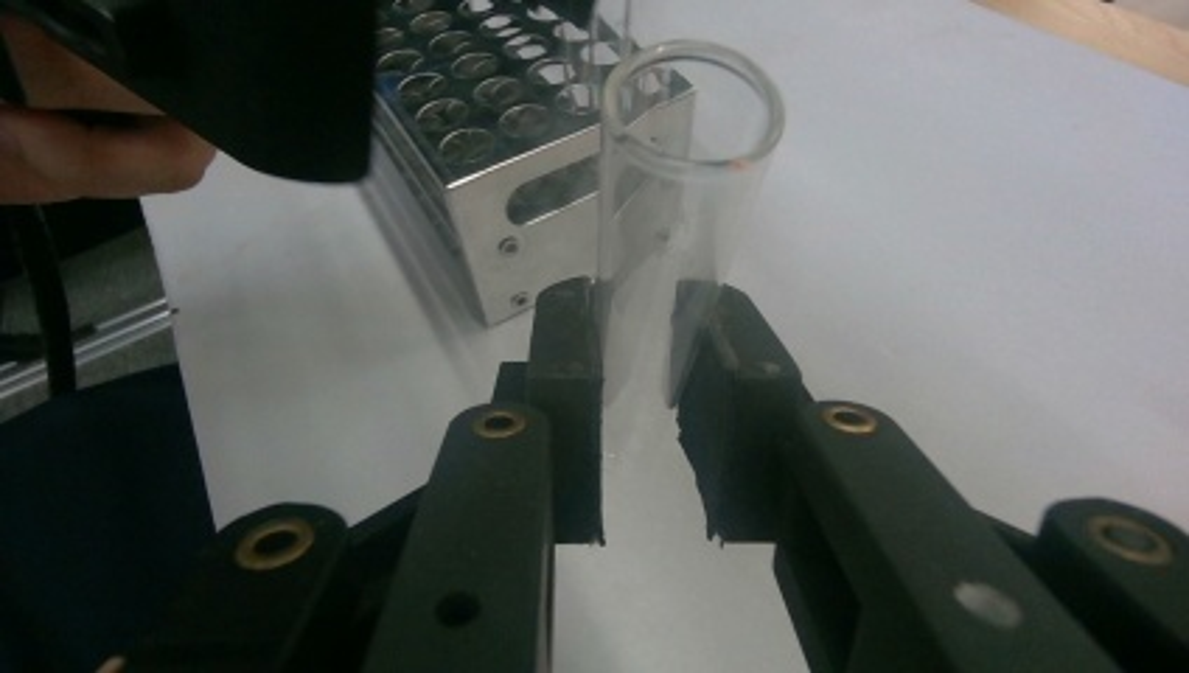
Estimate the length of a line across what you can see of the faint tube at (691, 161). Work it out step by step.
True span ≈ 4.1 cm
Endpoints: (688, 366), (693, 44)
Span in pixels = √((693 - 688)² + (366 - 44)²) = 322 px
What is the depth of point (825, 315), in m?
0.249
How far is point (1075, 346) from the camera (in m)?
0.231
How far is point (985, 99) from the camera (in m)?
0.327
